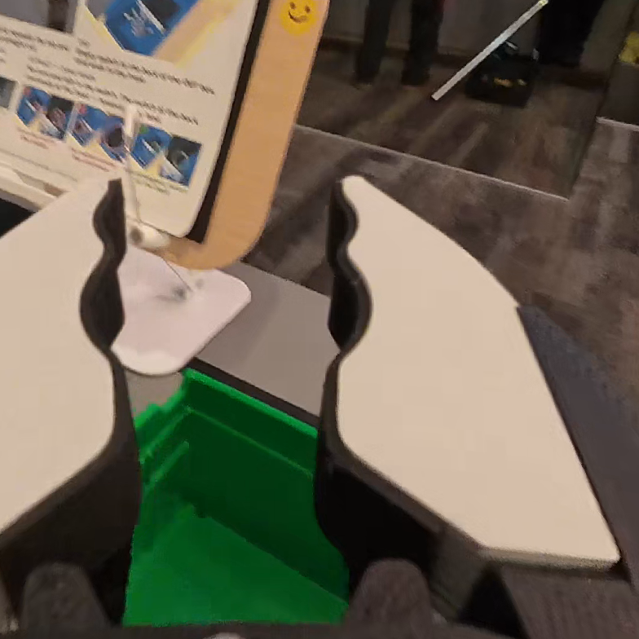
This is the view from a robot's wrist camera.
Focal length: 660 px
Input: depth check: point (146, 575) beyond point (576, 573)? Answer yes or no.
Output: Yes.
Input: Report the depth value at point (514, 272). Give it in centimeters.
Output: It's 223.6 cm away.
Input: What is the depth value of point (589, 211) in centimeters?
Output: Depth: 273.2 cm.
Input: Let me know the depth of point (245, 390). Give it in centimeters.
Output: Depth: 54.7 cm.
Input: Checking: how far is point (146, 575) from point (576, 573) in centimeters?
Output: Approximately 38.1 cm.
Input: Estimate the camera's range to point (61, 21). Give it in centimeters.
Output: Depth: 44.7 cm.
Input: Is the gap between the camera and point (478, 40) smaller than 160 cm? Answer yes or no.
Output: No.
Input: I'd like to know the distance between point (61, 21) and point (514, 272). Give it in centimeters.
Output: About 196.5 cm, straight-line.
